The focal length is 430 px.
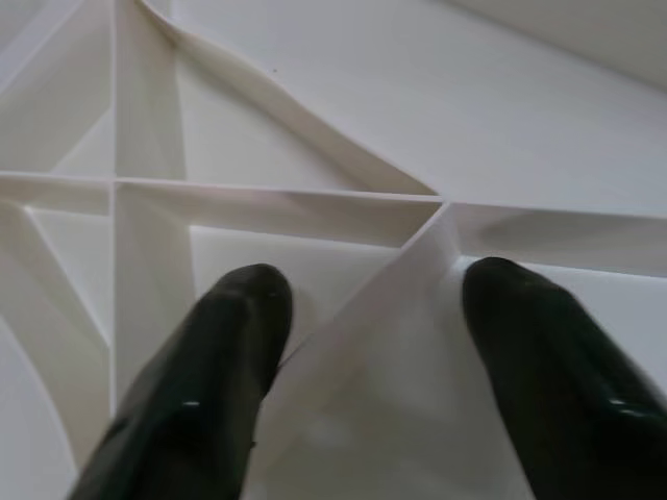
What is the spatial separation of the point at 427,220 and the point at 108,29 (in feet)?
0.46

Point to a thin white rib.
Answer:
(354, 311)

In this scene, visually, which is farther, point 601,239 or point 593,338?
point 601,239

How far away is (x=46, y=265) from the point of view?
146 millimetres

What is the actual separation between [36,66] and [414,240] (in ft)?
0.51

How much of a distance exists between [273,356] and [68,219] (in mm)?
114

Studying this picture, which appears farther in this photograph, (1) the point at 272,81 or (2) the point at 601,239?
(1) the point at 272,81

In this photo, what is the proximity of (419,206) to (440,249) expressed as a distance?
0.01m

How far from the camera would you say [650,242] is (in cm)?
8.7

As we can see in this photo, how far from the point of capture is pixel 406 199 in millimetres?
93

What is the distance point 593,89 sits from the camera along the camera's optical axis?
110 millimetres

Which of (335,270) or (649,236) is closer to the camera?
(649,236)

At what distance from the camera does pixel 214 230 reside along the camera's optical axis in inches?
5.10

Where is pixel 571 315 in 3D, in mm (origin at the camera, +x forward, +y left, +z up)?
(68, -39, -11)

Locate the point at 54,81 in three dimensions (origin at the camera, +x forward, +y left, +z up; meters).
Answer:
(0.152, 0.104, 0.062)

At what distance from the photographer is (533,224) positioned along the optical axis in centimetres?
9.2

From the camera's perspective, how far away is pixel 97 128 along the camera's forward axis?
160 mm

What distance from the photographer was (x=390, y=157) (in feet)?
0.38
